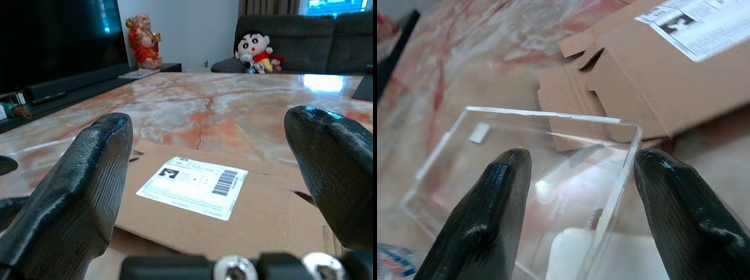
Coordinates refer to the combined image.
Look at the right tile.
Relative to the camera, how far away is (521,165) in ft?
0.280

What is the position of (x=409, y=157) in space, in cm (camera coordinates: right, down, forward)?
(-18.2, 2.0, 27.2)

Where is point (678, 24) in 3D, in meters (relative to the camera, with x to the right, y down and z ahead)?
(0.087, -0.088, 0.178)

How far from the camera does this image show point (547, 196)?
0.527 ft

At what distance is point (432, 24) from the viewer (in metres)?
0.557

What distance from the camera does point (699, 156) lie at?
0.132 m

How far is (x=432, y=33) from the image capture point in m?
0.512

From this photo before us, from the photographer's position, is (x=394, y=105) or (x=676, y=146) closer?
(x=676, y=146)

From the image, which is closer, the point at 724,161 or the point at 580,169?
the point at 724,161

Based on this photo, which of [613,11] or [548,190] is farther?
[613,11]

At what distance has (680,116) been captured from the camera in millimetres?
132

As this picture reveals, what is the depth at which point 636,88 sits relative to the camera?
0.161m

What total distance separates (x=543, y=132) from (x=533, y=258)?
0.095m

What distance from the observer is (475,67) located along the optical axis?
323 mm

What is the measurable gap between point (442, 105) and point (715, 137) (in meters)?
0.303

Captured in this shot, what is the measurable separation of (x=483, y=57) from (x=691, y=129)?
11.39 inches

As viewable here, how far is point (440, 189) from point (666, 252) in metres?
0.202
